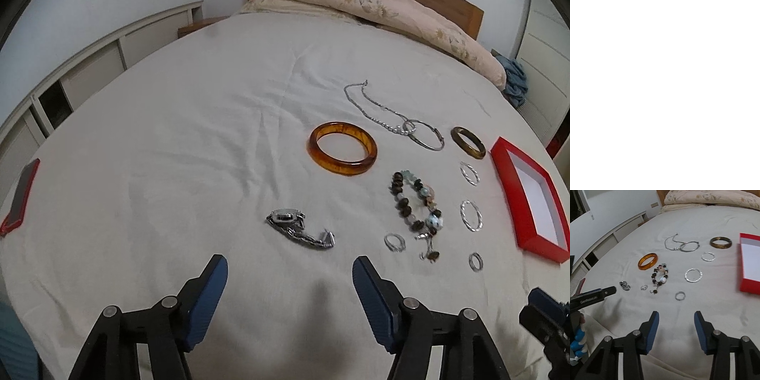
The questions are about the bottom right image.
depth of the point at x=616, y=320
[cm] 21.8 centimetres
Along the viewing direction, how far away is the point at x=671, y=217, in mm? 772 millimetres
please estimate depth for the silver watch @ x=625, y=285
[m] 0.293 metres
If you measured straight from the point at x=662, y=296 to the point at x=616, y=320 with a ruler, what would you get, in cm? 13.2 centimetres
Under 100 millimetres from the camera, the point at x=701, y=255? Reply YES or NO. NO
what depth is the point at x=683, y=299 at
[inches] 7.5 inches
